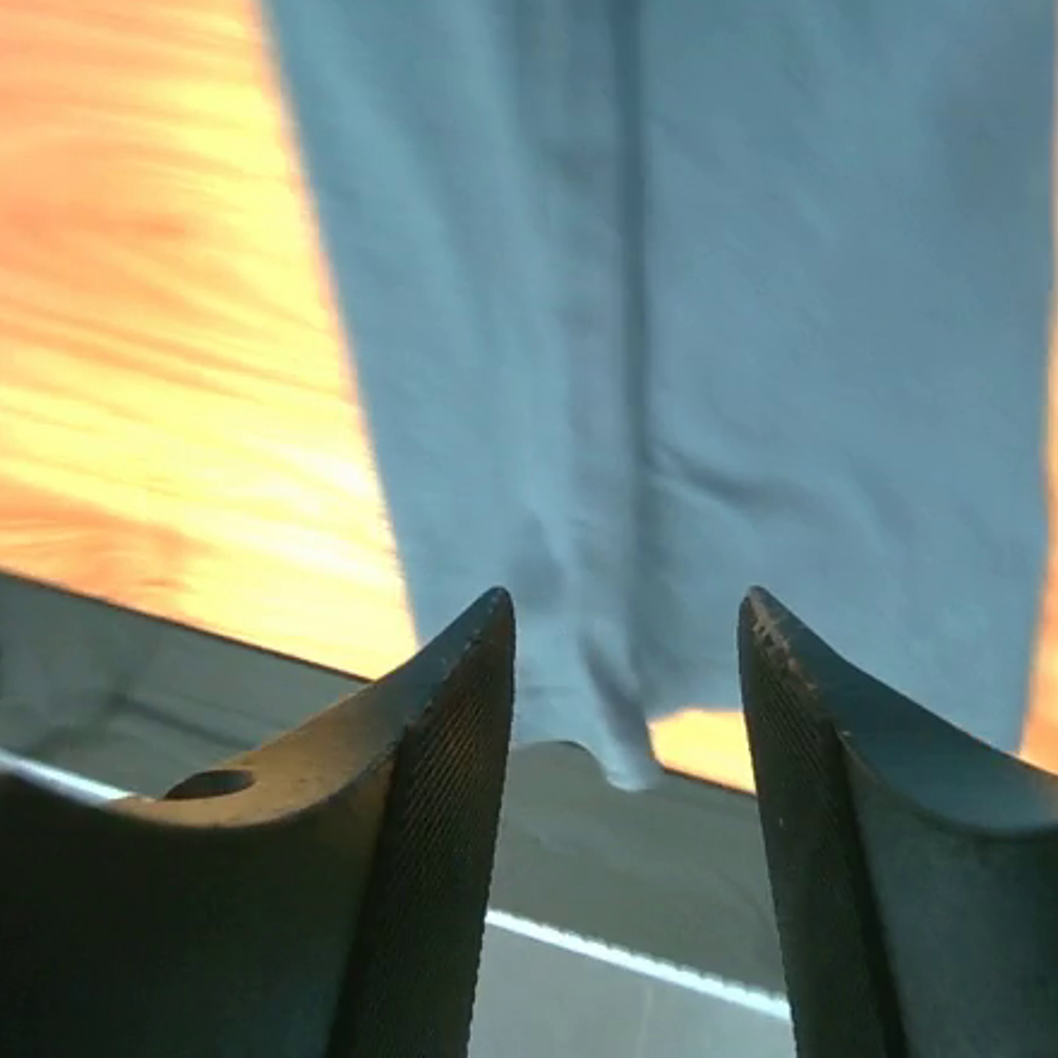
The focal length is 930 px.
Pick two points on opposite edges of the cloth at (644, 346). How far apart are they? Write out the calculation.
Real size ~ 20.8 cm
Endpoints: (351, 346), (1047, 346)
Size in the image = 1047 - 351 = 696 px
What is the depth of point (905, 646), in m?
0.305
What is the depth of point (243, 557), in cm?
36.0
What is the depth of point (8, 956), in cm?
3.5
